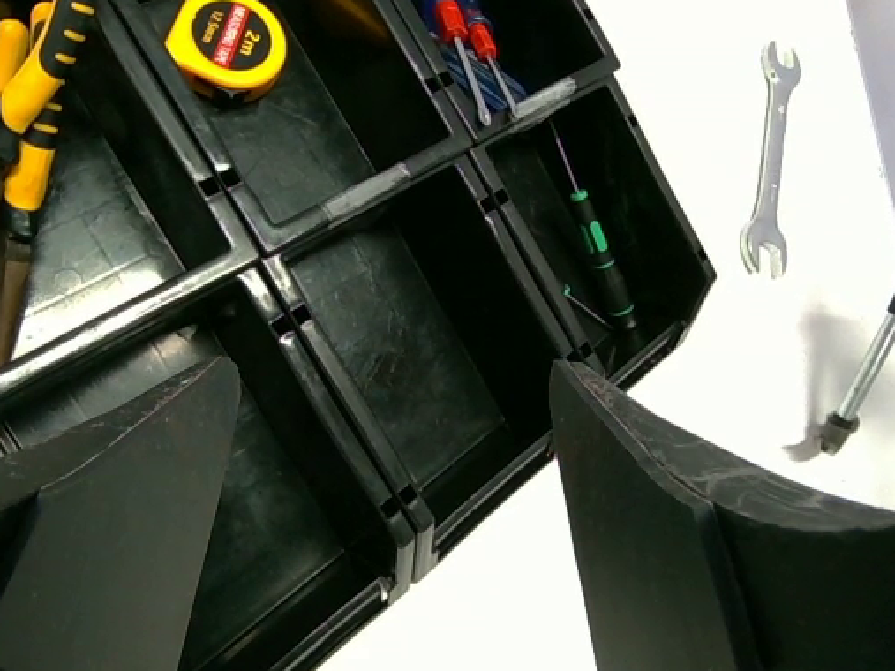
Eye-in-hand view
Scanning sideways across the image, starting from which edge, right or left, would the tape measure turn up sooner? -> left
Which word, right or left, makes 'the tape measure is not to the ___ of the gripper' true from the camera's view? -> right
